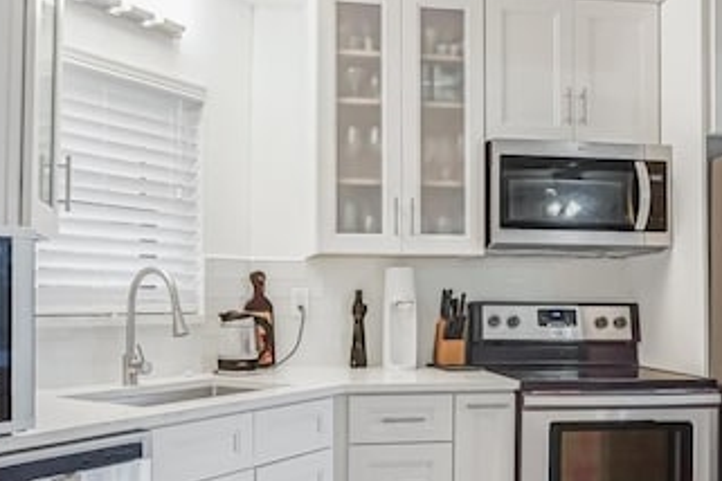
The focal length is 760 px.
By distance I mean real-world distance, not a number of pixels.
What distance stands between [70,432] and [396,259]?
1939 millimetres

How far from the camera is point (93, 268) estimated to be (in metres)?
2.60

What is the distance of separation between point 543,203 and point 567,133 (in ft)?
1.08

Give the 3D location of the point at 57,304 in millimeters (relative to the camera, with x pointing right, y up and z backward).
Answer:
(-1007, -214, -2450)

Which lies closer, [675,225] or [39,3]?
[39,3]

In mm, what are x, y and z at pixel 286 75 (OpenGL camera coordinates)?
(-323, 696, -3308)

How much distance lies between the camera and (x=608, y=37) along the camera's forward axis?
3.30m

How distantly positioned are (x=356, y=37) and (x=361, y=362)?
4.39 feet

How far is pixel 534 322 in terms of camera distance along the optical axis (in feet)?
11.0

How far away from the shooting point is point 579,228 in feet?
10.3

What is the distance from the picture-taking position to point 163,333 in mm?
2807

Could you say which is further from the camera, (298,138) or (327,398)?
(298,138)

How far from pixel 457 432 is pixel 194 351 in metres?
1.07

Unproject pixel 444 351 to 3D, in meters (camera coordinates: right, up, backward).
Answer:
(0.35, -0.48, -3.21)

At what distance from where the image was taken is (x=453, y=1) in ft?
10.4

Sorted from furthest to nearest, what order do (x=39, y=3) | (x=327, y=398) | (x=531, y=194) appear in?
(x=531, y=194), (x=327, y=398), (x=39, y=3)

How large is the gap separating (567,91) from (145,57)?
1.70 metres

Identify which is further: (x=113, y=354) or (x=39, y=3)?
(x=113, y=354)

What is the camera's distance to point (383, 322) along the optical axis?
3285 mm

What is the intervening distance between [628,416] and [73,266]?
206 cm

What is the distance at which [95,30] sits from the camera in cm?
263

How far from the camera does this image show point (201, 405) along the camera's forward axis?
200 centimetres

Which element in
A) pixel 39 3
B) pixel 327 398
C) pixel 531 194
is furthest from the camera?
pixel 531 194
